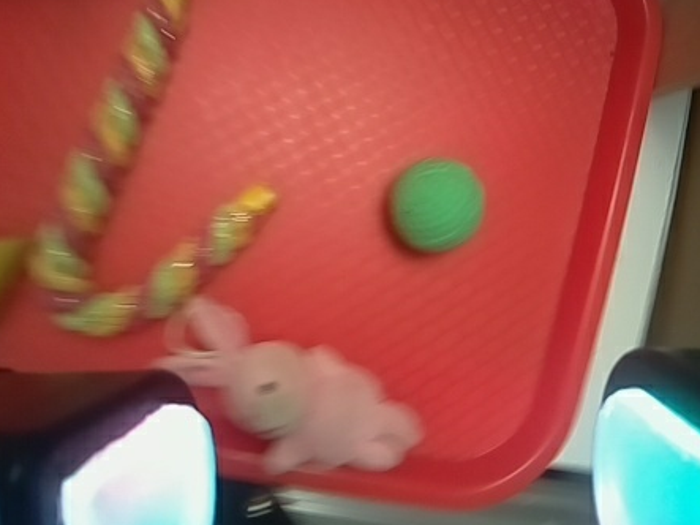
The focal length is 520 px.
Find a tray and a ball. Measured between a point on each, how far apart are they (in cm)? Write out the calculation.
Tray: at (354, 49), depth ≈ 24.5 cm
Ball: at (438, 198), depth ≈ 22.2 cm
Gap in the image plane ≈ 8.0 cm
Depth gap = 24.5 − 22.2 = 2.3 cm
Straight-line distance = √(gap in the image plane² + depth gap²) = √(8.0² + 2.3²) = 8.3 cm
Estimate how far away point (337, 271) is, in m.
0.24
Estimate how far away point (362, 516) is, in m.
0.24
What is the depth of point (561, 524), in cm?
27.2
